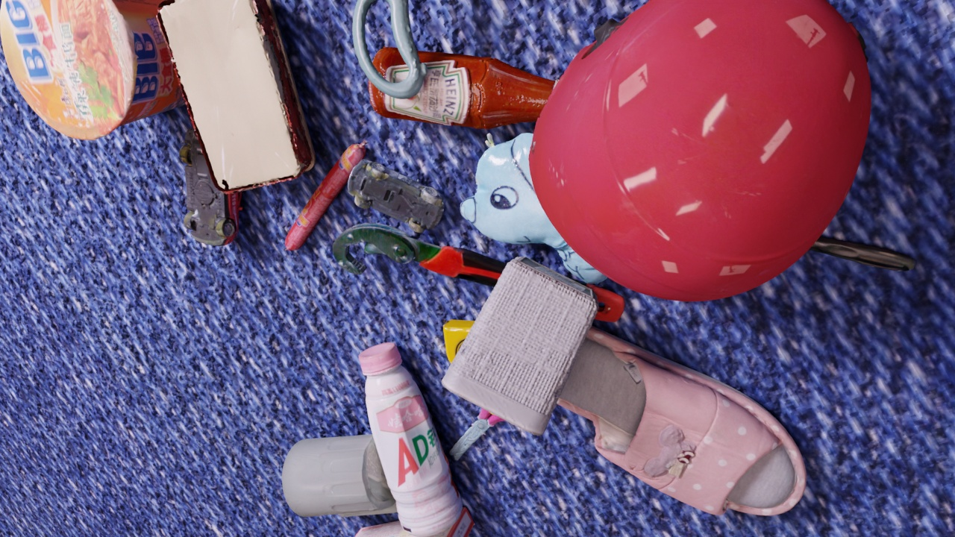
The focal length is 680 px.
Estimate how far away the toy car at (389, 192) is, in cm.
62.3
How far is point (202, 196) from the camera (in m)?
0.67
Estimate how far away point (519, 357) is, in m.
0.51
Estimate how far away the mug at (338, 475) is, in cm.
75.1
